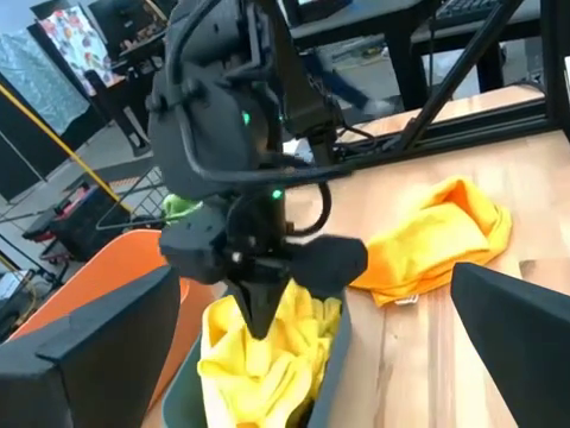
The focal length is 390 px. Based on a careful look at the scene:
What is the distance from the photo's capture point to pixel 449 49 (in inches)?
39.57

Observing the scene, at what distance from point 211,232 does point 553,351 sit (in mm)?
223

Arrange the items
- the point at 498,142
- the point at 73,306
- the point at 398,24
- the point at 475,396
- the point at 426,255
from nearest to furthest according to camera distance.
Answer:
the point at 475,396 → the point at 426,255 → the point at 73,306 → the point at 498,142 → the point at 398,24

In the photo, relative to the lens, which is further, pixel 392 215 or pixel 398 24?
pixel 398 24

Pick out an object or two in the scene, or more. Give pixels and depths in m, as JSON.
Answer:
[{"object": "yellow towels", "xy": [265, 350], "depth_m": 0.354}]

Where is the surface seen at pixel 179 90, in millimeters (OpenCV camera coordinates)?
(-60, -70, 218)

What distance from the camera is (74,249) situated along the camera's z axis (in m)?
2.751

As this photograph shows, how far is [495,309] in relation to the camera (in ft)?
0.287

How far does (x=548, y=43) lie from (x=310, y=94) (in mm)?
328

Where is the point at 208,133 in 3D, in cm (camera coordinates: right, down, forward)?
(-4.4, -4.6, 22.0)

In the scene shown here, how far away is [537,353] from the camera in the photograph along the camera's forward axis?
76 millimetres

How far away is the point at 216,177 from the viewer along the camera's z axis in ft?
0.709

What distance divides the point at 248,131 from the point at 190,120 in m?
0.034

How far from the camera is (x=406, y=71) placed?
3.586ft

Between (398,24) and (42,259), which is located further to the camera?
(42,259)

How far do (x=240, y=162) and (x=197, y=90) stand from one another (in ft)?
0.154

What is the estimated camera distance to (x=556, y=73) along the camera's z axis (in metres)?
0.535

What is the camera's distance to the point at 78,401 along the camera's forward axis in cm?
6.3
